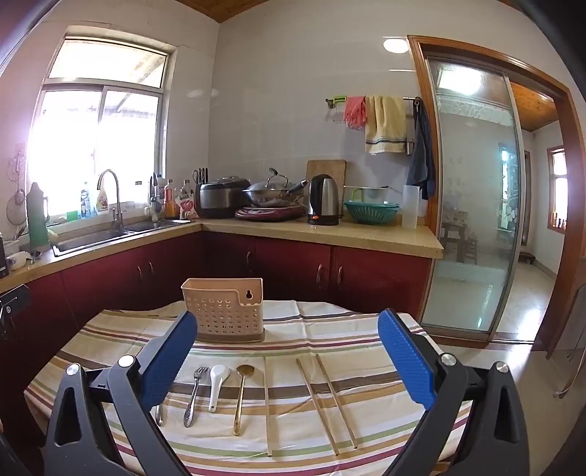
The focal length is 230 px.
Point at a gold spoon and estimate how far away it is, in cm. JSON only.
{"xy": [245, 371], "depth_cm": 40.4}
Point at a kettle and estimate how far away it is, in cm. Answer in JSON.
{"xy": [322, 207], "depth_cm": 96.9}
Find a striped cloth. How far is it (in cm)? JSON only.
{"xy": [381, 412], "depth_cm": 28.7}
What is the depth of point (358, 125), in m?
1.053
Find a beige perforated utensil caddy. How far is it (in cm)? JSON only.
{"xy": [226, 308], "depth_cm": 47.1}
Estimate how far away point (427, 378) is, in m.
0.062
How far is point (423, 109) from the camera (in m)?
0.870
